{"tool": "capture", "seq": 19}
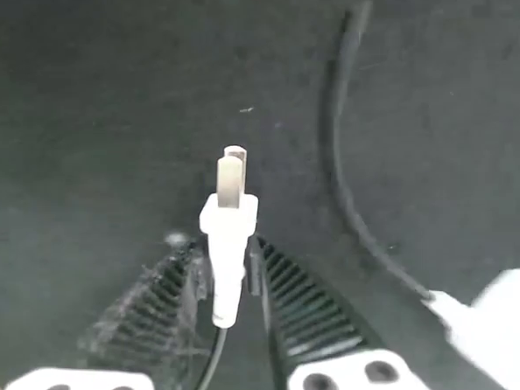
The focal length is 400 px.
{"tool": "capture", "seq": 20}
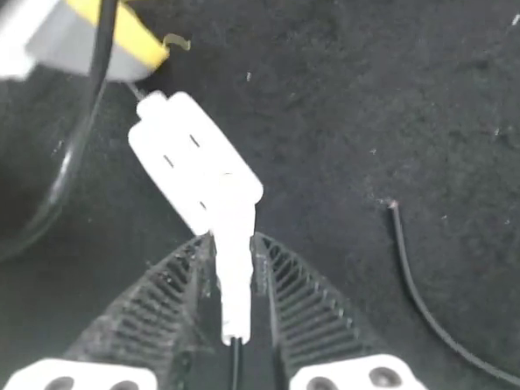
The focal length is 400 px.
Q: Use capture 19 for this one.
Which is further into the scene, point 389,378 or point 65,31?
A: point 65,31
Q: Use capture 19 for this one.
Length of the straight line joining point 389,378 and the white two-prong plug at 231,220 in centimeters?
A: 5.7
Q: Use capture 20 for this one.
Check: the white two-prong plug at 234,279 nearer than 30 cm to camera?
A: yep
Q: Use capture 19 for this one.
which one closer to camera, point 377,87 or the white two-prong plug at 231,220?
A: white two-prong plug at 231,220
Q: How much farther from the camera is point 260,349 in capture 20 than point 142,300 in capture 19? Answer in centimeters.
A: 7.2
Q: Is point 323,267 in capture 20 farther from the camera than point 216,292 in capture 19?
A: yep
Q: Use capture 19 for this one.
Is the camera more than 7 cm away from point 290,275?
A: yep
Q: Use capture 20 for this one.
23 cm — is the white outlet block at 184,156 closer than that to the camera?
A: yep
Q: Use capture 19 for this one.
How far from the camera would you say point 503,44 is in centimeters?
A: 15.9
